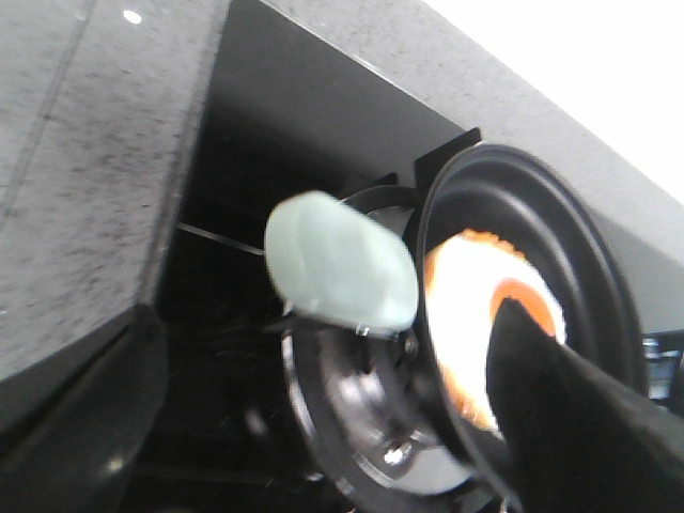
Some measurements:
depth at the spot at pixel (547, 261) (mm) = 300
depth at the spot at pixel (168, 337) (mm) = 220
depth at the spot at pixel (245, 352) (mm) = 240
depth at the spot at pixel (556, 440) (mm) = 82
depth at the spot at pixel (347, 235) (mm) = 150
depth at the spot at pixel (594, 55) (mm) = 458
